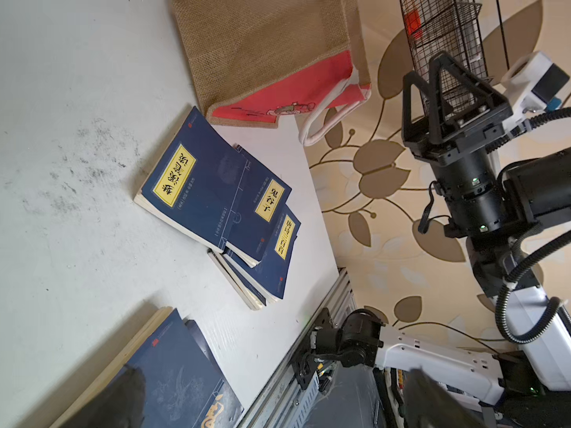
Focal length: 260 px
Does the hand's line of travel pass the book at (266,191) at a distance of 2.6 centimeters or less? Yes or no?

No.

Measured only along the gripper's pointing direction, how far away from the fingertips is the book at (266,191)? (Unit: cm) Digits only.

39.2

In the gripper's own frame, what is the left/right and up/down move toward the canvas bag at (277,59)? (Unit: cm)

0.4 right and 12.6 up

Going 20 centimeters along the direction the fingers point: short of the canvas bag still? Yes or no?

Yes.

